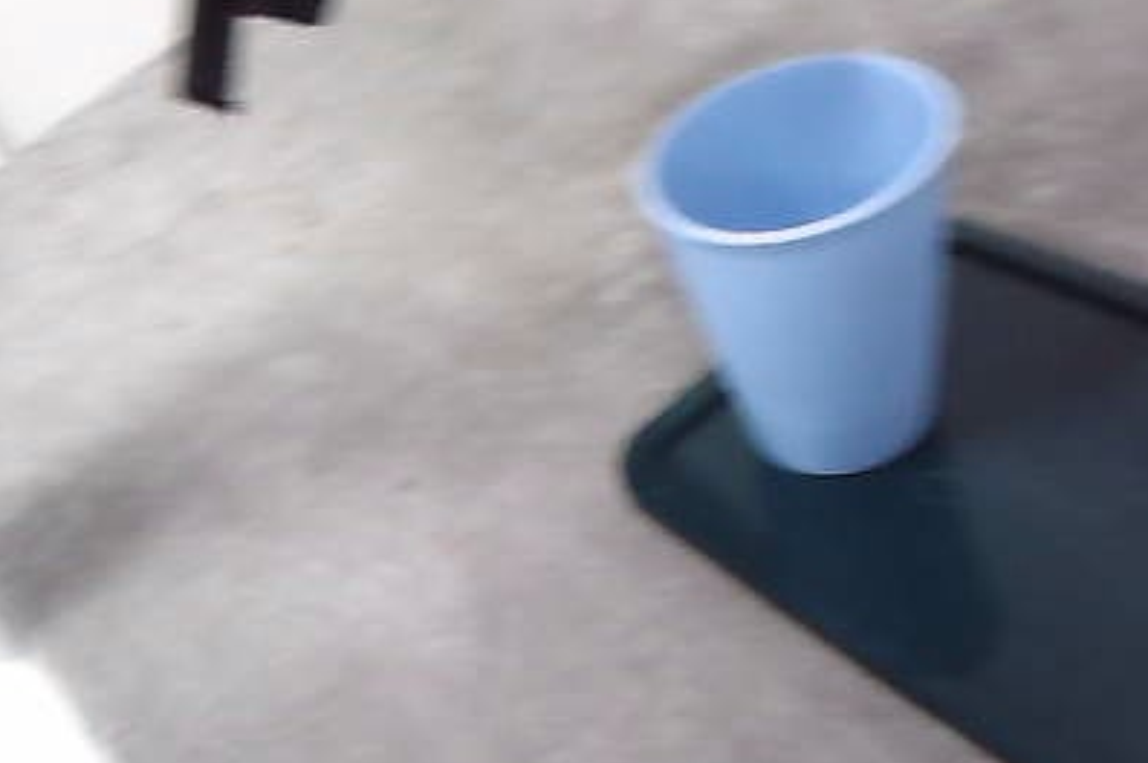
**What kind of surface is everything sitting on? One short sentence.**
It's a light grey-beige, mottled surface.

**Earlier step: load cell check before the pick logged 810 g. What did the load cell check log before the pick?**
810 g

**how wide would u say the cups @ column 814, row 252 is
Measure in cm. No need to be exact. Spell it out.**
Eight centimetres.

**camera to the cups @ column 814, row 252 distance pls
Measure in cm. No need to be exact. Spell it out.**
Thirty-four centimetres.

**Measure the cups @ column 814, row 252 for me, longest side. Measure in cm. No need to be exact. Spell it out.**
Thirteen centimetres.

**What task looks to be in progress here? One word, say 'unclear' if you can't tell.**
Unclear

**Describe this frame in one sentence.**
A blurry, tilted view of a light blue cup standing near the corner of a dark tray on a pale mottled surface, with part of a black object at the top left.

